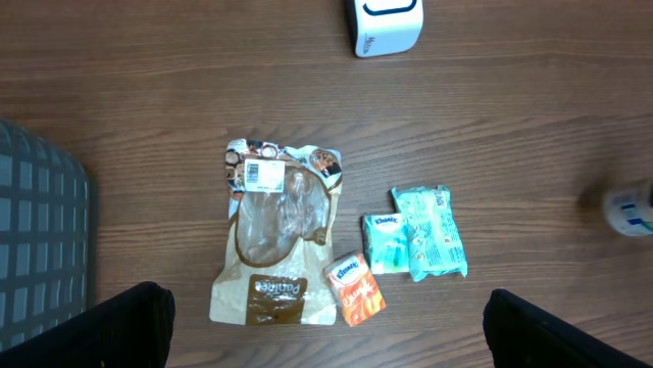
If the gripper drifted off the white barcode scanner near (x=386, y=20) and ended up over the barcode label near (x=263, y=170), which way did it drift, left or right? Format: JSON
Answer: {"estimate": "left"}
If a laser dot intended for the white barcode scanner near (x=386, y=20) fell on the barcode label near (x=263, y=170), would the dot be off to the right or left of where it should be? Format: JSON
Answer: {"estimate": "left"}
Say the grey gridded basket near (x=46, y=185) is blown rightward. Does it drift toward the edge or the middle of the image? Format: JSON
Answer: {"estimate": "the middle"}
